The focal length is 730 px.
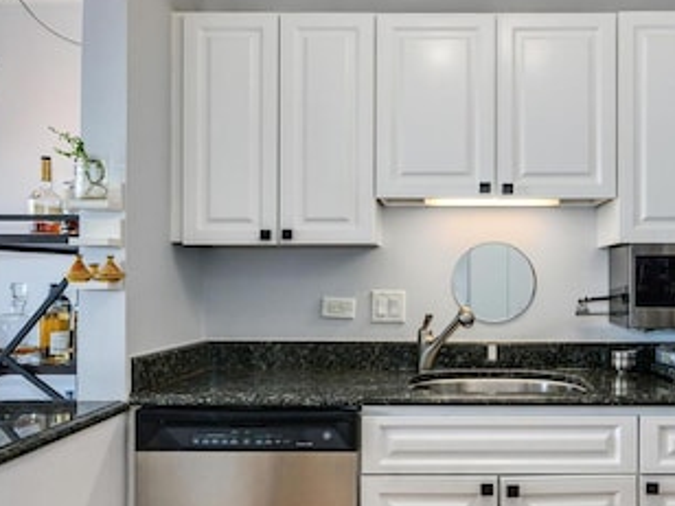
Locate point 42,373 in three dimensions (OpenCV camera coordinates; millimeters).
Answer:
(-974, 408, 2624)

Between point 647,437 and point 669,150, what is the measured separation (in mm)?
952

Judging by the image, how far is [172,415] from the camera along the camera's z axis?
2146 mm

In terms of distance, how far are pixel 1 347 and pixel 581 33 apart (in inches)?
92.2

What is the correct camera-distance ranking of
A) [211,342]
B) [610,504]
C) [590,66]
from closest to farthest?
[610,504]
[590,66]
[211,342]

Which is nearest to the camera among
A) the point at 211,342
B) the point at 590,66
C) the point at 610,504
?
the point at 610,504

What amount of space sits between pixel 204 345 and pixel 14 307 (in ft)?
3.75

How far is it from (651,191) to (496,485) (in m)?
1.09

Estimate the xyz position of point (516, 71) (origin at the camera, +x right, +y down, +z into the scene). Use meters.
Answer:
(0.60, -0.61, 2.39)

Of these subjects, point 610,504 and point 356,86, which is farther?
point 356,86

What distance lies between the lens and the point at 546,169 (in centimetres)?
237

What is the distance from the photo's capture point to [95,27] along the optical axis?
2.21m

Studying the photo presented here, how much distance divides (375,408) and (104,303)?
0.83 metres

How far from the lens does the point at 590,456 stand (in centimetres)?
200

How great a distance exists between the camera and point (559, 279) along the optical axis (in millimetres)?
2672

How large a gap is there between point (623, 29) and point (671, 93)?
0.26 metres

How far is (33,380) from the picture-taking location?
2516 mm

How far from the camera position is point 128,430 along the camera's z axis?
85.4 inches

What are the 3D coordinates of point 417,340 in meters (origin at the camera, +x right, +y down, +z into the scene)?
(0.31, 0.33, 2.72)

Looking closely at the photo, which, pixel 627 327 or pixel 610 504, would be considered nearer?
pixel 610 504

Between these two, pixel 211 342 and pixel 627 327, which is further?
pixel 211 342

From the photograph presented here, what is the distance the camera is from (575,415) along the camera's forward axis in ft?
6.58

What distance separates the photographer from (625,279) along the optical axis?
7.91 feet
